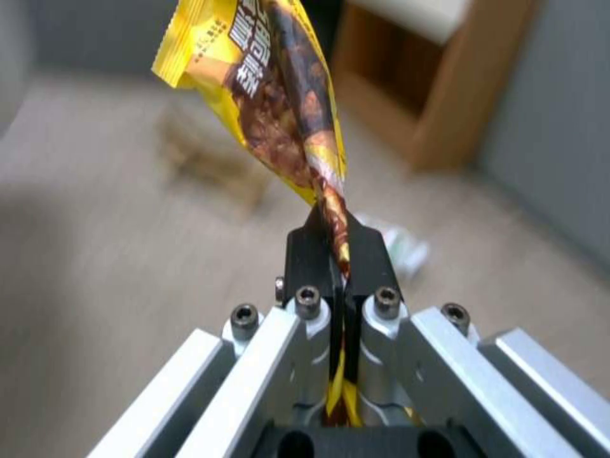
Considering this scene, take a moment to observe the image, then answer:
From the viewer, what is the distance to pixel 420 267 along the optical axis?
52.3 cm

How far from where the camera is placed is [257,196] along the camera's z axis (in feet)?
1.709

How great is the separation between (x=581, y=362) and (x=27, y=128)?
35.58 inches

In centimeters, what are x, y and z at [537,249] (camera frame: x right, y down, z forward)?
(52.5, 3.6, 70.0)

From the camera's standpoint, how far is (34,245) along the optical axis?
34.2 cm

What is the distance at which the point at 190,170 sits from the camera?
0.518 metres

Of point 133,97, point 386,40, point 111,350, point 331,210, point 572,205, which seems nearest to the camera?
point 331,210

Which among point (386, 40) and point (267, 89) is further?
point (386, 40)

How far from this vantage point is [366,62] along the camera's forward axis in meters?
1.052

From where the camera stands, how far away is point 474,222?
69.7cm

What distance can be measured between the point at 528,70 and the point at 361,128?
0.462 m

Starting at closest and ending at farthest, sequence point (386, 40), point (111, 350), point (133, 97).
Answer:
point (111, 350) → point (133, 97) → point (386, 40)

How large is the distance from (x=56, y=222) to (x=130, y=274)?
0.111 meters

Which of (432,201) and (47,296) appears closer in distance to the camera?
(47,296)

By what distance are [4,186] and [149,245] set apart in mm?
189

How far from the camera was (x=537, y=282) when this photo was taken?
60.1cm

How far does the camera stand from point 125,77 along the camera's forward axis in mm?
676

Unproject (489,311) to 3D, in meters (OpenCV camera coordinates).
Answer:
(0.294, 0.100, 0.495)

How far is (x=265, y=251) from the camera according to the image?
44.0cm

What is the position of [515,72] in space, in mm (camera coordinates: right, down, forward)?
(585, -328, 862)

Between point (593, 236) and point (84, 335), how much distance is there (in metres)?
1.045

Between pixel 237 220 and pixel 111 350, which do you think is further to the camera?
pixel 237 220

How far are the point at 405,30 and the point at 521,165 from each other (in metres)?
0.507
